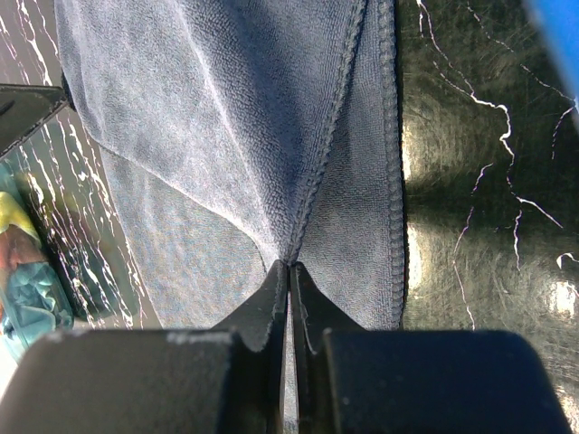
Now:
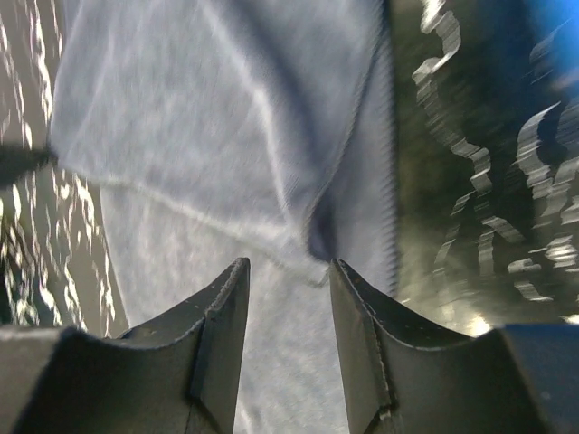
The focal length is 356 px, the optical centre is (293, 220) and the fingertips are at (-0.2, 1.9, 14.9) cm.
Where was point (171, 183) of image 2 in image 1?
[159, 157]
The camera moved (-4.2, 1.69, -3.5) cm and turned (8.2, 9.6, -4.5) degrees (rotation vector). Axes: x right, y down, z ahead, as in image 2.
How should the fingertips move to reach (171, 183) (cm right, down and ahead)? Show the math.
In image 1: (159, 157)
Lens distortion: small
Without the rotation = (159, 157) rotated by (-8.2, -9.6, 4.5) degrees = (93, 192)
Shift in x = 93 - 171 = -78 px
Pixels from centre = 93 - 293 = -200 px
Depth = (focal length · move right - pixels from centre · move ahead) / shift = (356 · (-4.2) - (-200) · (-3.5)) / (-78) = (-1495.2 - 700) / (-78) = -2195.2 / (-78) = 28.1 cm
Right of the camera = (x - centre x) · depth / focal length = (171 - 293) · 28.1 / 356 = -9.6 cm
Down from the camera = (y - centre y) · depth / focal length = (183 - 220) · 28.1 / 356 = -2.9 cm
From the fingertips = (right, down, depth) - fingertips = (-9.6, -2.9, 28.1) - (-0.2, 1.9, 14.9) = (-9.4, -4.8, 13.2) cm
Between the fingers? no
